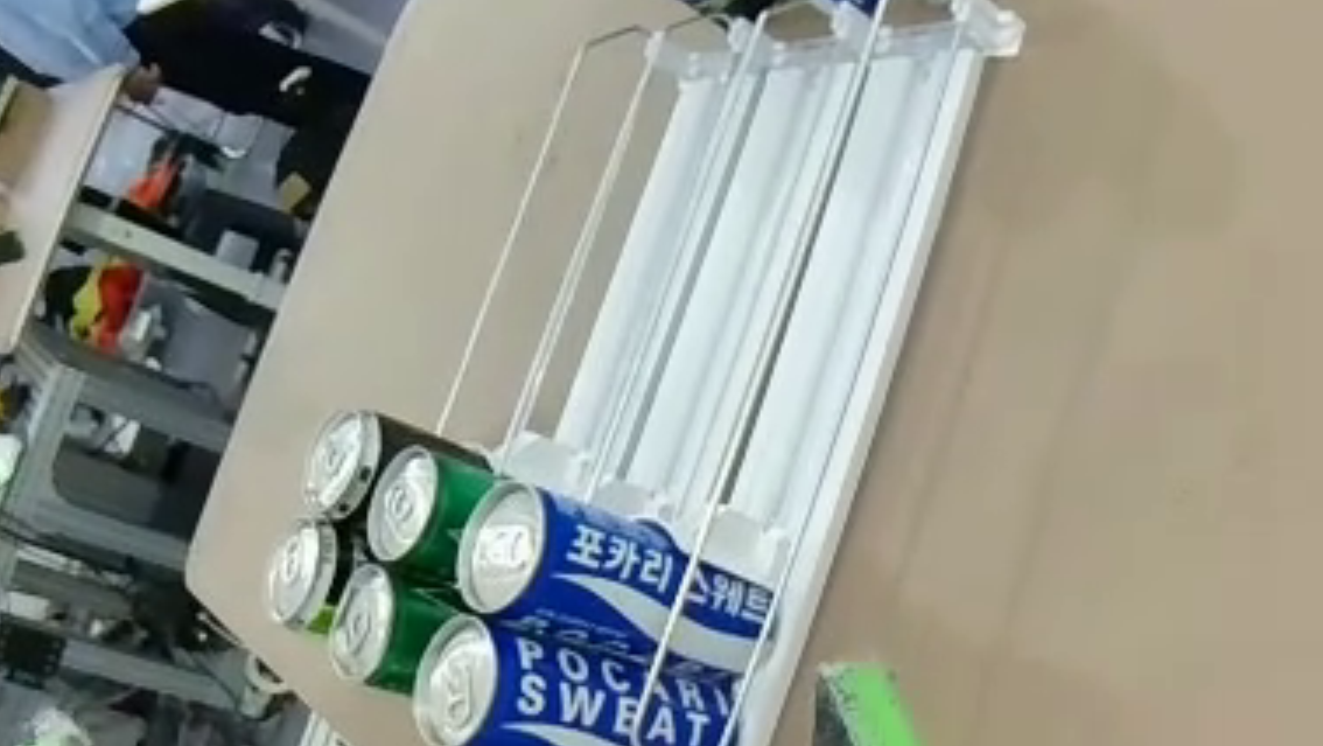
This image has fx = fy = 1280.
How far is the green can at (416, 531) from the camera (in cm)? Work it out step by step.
Physical size ≈ 5.3 cm
Edge pixels: (400, 573), (447, 456)
Size in the image = √((447 - 400)² + (573 - 456)²) = 126 px
Depth = focal length × physical size / size in the image = 1280 × 5.3 / 126 = 53.8 cm
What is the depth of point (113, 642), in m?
2.834
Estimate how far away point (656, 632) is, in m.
0.489
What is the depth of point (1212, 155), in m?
0.441
